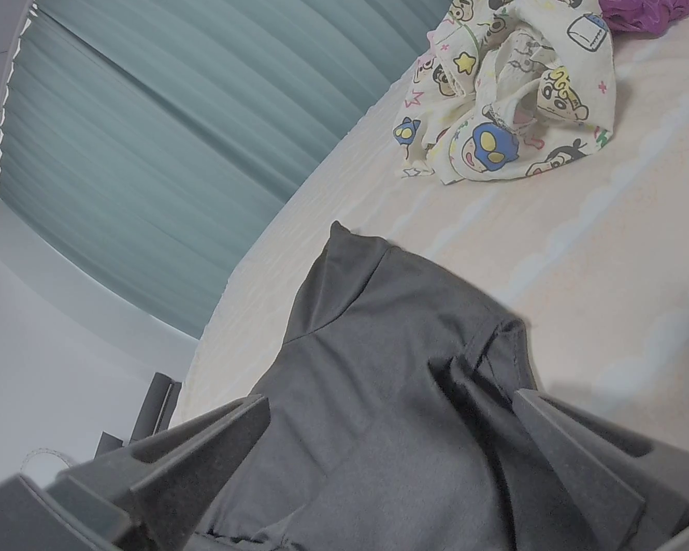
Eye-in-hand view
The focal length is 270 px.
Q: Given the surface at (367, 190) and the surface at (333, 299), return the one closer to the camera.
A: surface at (333, 299)
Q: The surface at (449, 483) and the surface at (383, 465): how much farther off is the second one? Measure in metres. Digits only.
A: 0.031
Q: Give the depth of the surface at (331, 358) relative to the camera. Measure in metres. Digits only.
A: 0.236
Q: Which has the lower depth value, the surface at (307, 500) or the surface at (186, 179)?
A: surface at (307, 500)
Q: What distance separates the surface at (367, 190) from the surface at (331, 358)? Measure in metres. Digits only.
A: 0.274
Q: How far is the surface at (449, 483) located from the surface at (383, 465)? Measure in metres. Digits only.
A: 0.041
